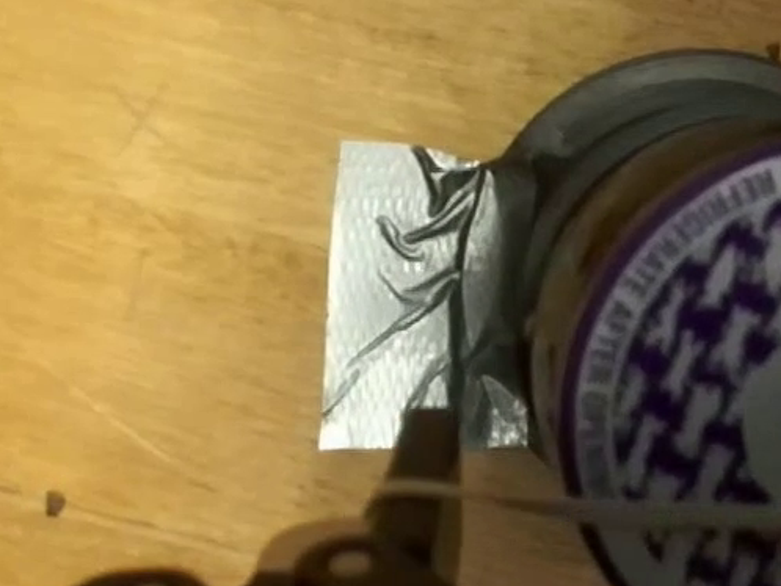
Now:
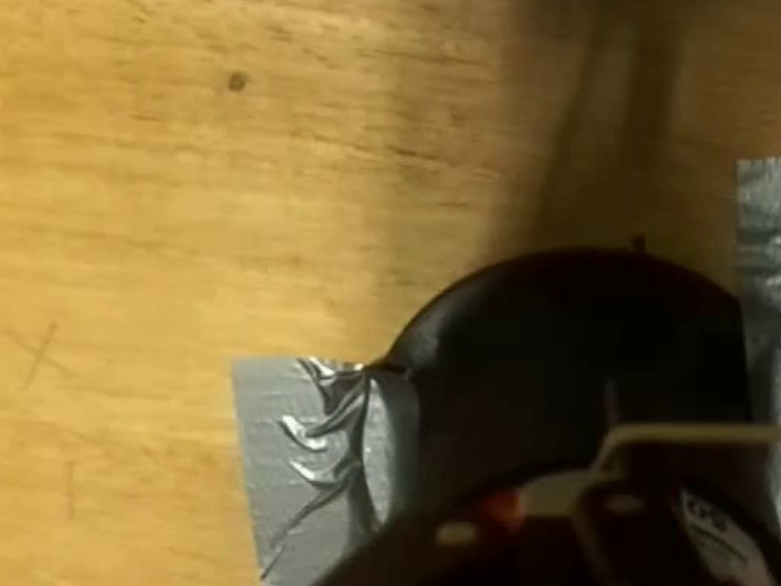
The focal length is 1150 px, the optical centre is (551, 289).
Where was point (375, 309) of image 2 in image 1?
[500, 99]
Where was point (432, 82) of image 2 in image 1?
out of view
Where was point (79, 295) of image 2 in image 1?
[198, 54]
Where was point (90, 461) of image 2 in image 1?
[165, 251]
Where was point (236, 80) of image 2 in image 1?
out of view
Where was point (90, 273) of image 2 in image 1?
[215, 31]
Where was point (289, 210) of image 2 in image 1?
out of view
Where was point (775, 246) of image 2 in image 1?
out of view
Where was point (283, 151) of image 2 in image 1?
out of view
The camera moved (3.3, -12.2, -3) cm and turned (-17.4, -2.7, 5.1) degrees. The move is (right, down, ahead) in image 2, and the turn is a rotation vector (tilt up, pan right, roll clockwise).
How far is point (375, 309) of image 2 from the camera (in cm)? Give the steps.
Match in image 1: (500, 99)
Lens distortion: small
Corrected for the turn = (500, 99) rotated by (17.4, 2.7, -5.1) degrees = (517, -287)
Disparity in y = -287 - 309 = -596 px
Pixels from centre = -287 - 289 = -576 px
Depth = (focal length × move down - pixels from centre × move ahead) / disparity = (1150 × (-12.2) - (-576) × (-3)) / (-596) = (-14030 - 1728) / (-596) = -15758 / (-596) = 26.4 cm
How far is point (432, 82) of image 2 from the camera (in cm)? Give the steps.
Match in image 1: out of view, so can't triangulate
Depth by eye ≈ 24.3 cm
